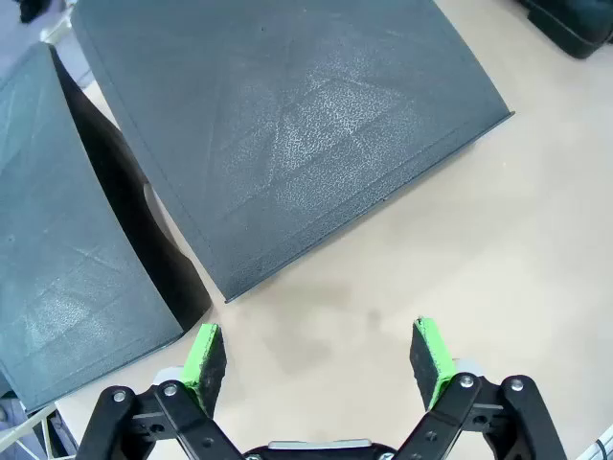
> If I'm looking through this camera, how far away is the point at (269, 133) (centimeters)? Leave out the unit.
19
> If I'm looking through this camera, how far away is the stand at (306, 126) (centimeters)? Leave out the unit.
19
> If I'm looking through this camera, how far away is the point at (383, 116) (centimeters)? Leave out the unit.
18
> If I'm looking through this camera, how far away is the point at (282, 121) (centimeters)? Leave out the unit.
19
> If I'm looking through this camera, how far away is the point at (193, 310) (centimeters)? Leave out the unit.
23
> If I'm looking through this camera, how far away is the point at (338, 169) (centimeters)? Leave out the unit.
19
